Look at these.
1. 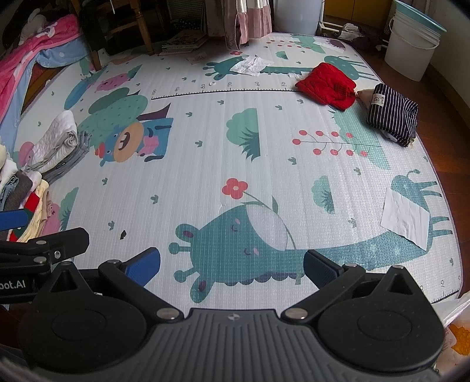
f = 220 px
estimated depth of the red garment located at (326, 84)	0.64 m.
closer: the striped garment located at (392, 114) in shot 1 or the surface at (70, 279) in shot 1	The surface at (70, 279) in shot 1.
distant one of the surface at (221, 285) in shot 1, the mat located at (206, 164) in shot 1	The mat located at (206, 164) in shot 1.
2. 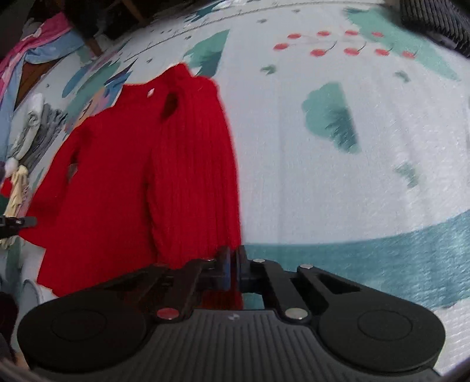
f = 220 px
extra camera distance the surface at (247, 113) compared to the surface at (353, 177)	0.07 m.
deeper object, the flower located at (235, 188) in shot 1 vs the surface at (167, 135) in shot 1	The surface at (167, 135) in shot 1.
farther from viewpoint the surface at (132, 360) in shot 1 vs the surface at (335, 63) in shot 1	The surface at (335, 63) in shot 1.
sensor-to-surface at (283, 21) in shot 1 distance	0.95 m.
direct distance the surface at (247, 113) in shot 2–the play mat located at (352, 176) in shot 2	0.14 m.
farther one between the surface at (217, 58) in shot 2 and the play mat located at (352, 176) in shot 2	The surface at (217, 58) in shot 2.
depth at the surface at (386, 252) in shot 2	0.13 m.
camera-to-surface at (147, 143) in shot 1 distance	0.61 m.
